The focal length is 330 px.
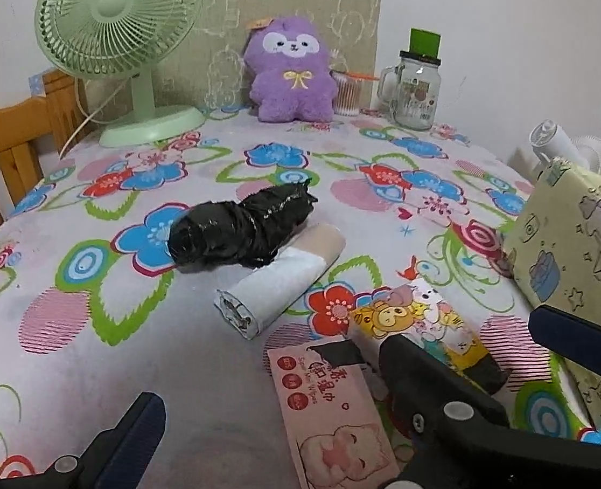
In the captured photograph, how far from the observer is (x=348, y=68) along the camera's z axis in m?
0.592

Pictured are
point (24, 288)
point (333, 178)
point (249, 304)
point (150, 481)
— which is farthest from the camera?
point (333, 178)

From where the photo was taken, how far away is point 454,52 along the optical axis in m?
0.588

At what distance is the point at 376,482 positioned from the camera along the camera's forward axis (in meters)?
0.099

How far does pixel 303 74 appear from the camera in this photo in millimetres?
469

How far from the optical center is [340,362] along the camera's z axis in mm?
145

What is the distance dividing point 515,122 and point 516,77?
0.127 meters

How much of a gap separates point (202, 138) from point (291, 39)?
23.2 cm

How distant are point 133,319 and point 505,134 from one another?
91.3cm

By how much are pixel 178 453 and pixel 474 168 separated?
472 millimetres

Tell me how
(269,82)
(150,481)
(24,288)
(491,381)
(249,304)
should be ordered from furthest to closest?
1. (269,82)
2. (24,288)
3. (249,304)
4. (491,381)
5. (150,481)

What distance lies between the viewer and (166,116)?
465mm

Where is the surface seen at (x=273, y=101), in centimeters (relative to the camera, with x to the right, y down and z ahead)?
(-3.8, -22.0, 47.2)

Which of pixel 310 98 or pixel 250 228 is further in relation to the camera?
pixel 310 98

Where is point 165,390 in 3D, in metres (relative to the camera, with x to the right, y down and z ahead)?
(-0.063, 0.066, 0.134)

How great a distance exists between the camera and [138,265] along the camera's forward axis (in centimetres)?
20.4

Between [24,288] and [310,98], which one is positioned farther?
[310,98]

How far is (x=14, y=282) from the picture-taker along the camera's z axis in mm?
184

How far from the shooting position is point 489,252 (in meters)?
0.246

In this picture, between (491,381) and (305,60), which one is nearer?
(491,381)

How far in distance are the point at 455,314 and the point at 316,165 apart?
242 millimetres

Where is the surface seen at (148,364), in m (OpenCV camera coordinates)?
(-0.076, 0.057, 0.144)

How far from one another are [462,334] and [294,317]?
89 millimetres
